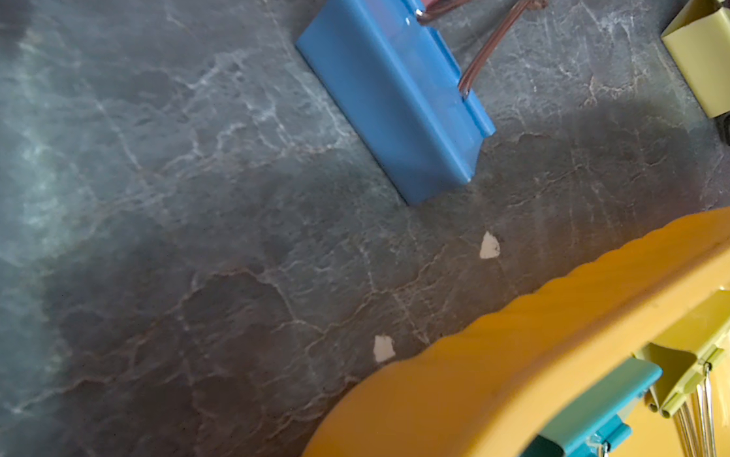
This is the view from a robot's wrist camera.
Prompt: Camera distance of the surface at (43, 320)? Measure in centimetres. Roughly is fine.
Response: 9 cm from the camera.

Prompt: Find the depth of the surface at (46, 108). Measure in centimetres. Roughly is fine.
Response: Around 9 cm.

Prompt: distance camera the surface at (522, 281)
Measure in centimetres. Roughly is fine.
Response: 15 cm from the camera.

